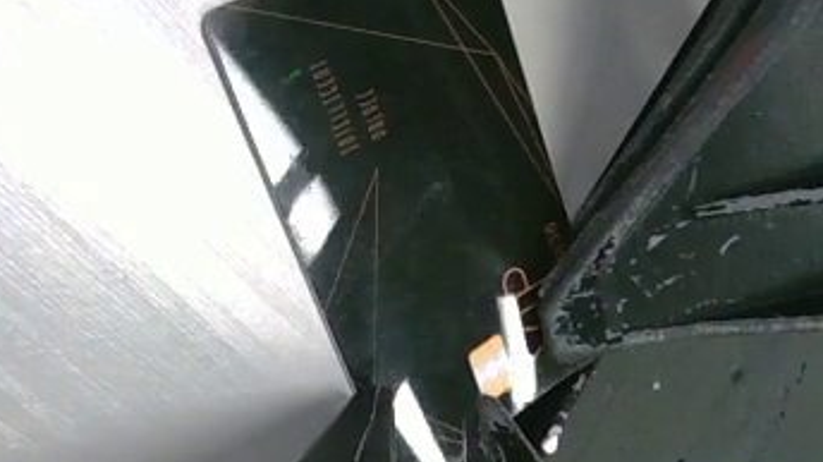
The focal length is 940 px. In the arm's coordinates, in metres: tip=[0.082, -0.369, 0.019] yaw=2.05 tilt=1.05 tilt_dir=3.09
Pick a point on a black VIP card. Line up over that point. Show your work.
Black VIP card: pixel (369, 70)
Going straight down, the gripper lands at: (390, 413)
Gap right in the picture ≈ -0.006 m
Gap up in the picture ≈ 0.056 m
Picture right, in the arm's axes = (cos(yaw), sin(yaw)) = (cos(2.05), sin(2.05)) = (-0.461, 0.887)
Picture up, in the arm's axes = (-sin(yaw), cos(yaw)) = (-0.887, -0.461)
Move = gap right × picture right + gap up × picture up = -0.006 × (-0.461, 0.887) + 0.056 × (-0.887, -0.461) = (-0.047, -0.031) m
New position = tip + move = (0.082, -0.369) + (-0.047, -0.031) = (0.035, -0.400) m
Distance to move = √((-0.047)² + (-0.031)²) = 0.056 m
Lined up already (within 0.02 m)? 0.056 ≥ 0.02, so no
